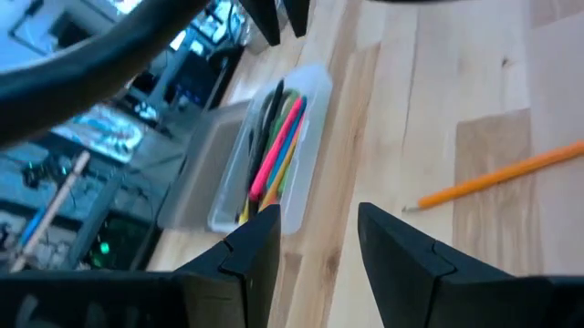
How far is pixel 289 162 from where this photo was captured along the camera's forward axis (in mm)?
340

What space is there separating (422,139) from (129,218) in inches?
112.26

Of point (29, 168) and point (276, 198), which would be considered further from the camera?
point (29, 168)

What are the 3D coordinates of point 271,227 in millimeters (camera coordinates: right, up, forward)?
(-6, -17, 85)

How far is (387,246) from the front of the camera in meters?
0.079

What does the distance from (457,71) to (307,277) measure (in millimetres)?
225

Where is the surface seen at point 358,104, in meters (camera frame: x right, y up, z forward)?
(0.071, 0.070, 0.329)

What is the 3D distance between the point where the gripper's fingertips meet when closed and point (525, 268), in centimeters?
13.6

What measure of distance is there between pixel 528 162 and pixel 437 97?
0.098m

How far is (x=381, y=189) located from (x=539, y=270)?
0.387ft

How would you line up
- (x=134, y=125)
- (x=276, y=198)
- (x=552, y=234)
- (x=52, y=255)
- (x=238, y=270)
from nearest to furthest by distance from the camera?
(x=238, y=270) → (x=552, y=234) → (x=276, y=198) → (x=52, y=255) → (x=134, y=125)

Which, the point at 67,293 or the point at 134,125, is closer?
the point at 67,293

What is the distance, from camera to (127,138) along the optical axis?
128.42 inches

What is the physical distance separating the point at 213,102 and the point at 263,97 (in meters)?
0.274

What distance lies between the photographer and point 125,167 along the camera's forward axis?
3.169 metres

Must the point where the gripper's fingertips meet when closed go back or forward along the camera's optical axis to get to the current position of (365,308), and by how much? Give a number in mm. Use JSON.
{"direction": "forward", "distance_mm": 105}

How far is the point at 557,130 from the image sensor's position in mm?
184

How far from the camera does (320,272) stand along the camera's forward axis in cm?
25.6

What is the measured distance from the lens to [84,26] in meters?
3.192

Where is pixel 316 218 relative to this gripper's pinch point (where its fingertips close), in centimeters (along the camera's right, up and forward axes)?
(1.1, -3.1, 18.1)

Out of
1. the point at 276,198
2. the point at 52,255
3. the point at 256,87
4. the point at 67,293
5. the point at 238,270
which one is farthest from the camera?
the point at 52,255

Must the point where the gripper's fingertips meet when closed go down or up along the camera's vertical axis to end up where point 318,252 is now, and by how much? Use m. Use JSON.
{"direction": "down", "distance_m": 0.059}

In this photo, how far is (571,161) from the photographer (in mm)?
172

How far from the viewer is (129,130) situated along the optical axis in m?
3.259

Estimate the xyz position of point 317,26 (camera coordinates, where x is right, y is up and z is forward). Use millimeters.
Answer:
(39, 238, 499)

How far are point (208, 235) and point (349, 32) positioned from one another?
350 millimetres
